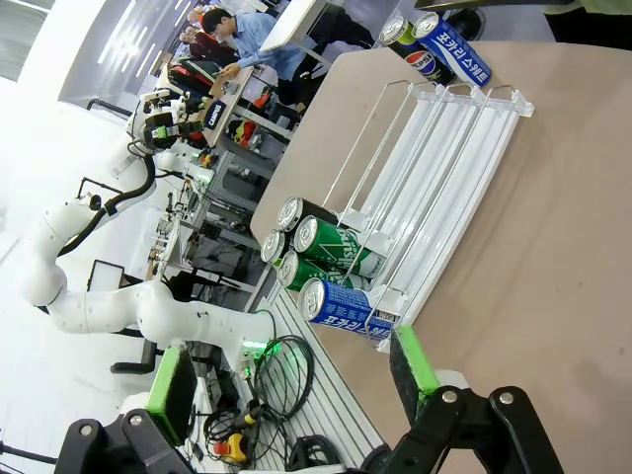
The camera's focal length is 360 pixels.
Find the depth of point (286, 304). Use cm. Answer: 102.5 centimeters.
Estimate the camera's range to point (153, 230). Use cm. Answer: 265.6 centimeters.
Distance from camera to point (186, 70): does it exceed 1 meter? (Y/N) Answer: Y.
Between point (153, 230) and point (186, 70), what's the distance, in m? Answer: 1.967 meters.
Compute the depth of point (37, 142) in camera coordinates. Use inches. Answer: 115.0 inches.
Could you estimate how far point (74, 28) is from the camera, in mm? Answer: 2848 millimeters.
